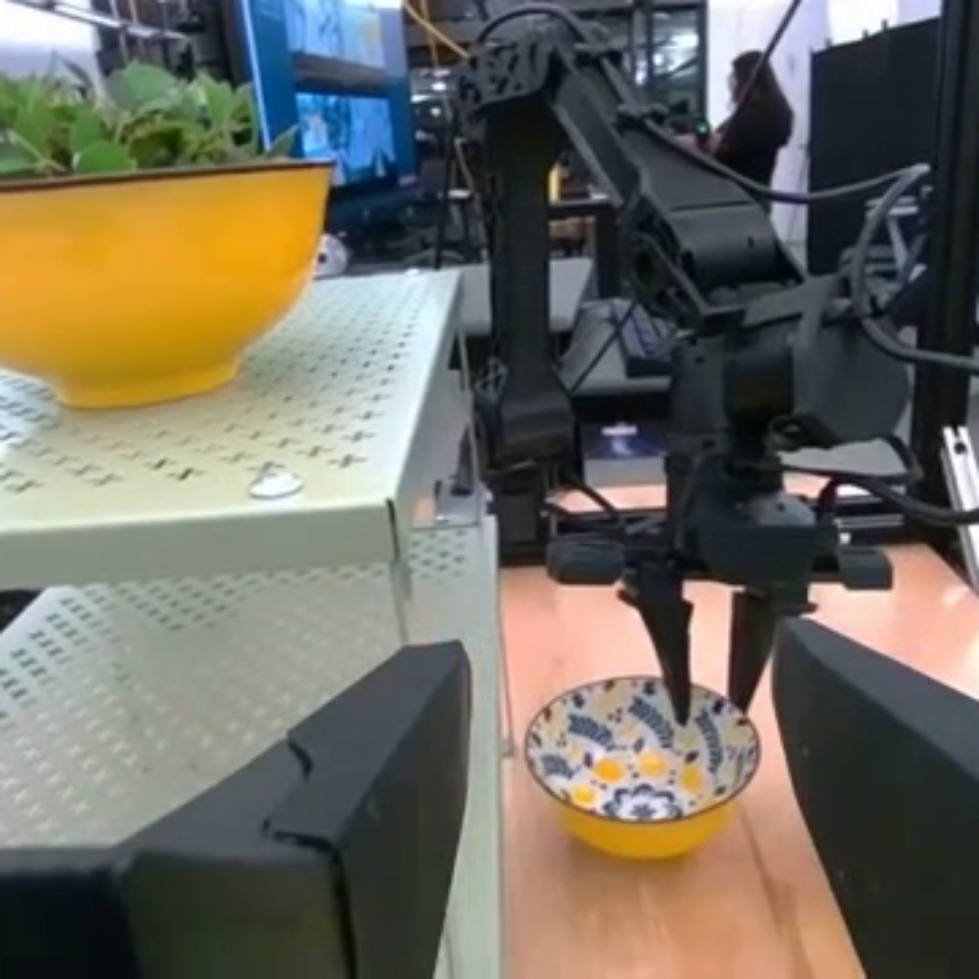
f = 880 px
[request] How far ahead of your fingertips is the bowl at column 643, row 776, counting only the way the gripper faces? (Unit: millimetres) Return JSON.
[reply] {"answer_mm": 316}
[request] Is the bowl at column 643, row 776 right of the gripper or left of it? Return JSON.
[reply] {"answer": "right"}
